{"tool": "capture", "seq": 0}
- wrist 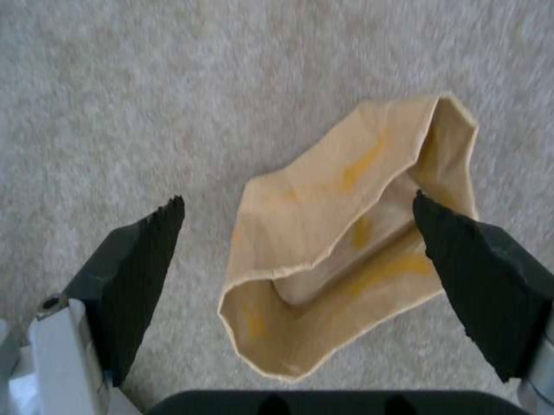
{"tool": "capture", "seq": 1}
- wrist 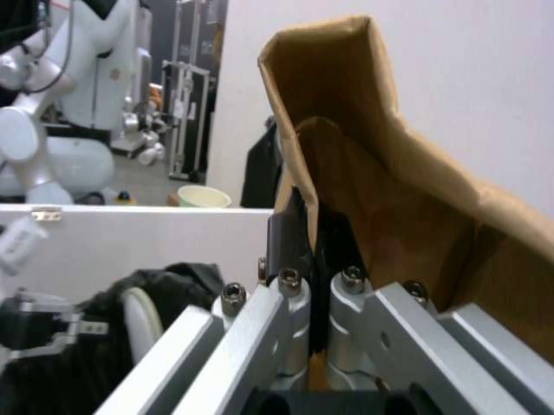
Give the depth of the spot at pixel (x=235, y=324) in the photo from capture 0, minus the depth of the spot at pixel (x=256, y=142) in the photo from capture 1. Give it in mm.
-1322 millimetres
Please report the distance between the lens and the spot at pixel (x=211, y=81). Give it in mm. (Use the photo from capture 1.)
About 2433 millimetres
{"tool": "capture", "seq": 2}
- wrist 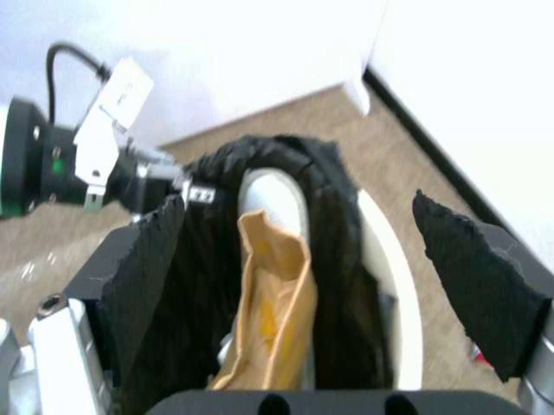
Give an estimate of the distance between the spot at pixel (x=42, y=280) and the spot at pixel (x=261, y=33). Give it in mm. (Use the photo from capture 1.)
About 1346 millimetres
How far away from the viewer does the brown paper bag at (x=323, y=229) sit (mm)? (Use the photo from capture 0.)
About 201 millimetres
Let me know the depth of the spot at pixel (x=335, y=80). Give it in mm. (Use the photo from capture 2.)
About 1057 millimetres
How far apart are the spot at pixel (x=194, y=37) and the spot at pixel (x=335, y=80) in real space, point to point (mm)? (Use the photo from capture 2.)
About 562 millimetres
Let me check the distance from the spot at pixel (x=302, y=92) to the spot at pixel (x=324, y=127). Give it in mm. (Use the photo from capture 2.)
About 123 millimetres
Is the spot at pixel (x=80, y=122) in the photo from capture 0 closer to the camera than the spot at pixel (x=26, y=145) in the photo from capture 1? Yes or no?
Yes
